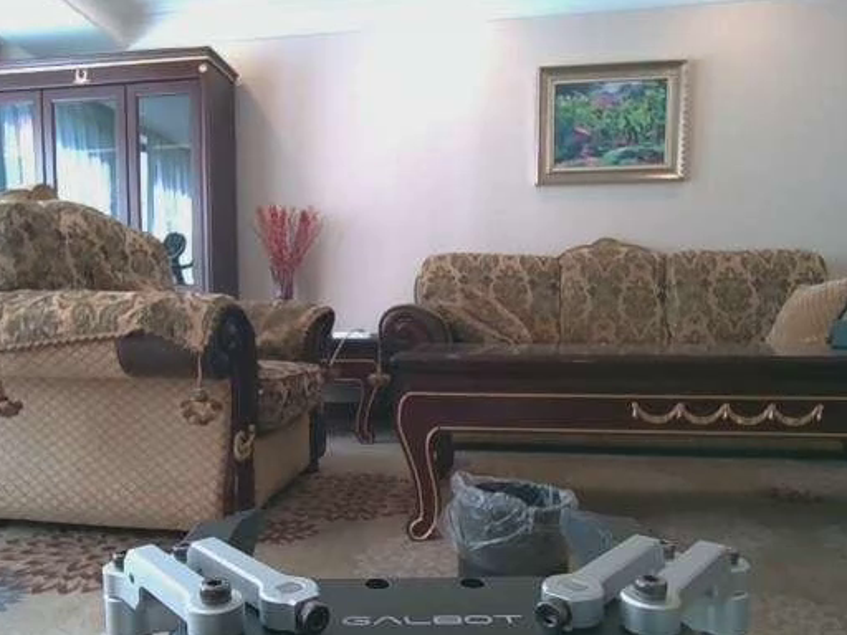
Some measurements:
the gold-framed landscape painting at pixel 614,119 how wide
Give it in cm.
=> 78.1 cm wide.
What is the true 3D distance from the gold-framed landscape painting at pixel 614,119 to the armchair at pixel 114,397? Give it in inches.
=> 120.7 in
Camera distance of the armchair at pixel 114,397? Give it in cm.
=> It's about 168.2 cm away.
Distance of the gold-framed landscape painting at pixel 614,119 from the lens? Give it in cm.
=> I'd say 352.9 cm.
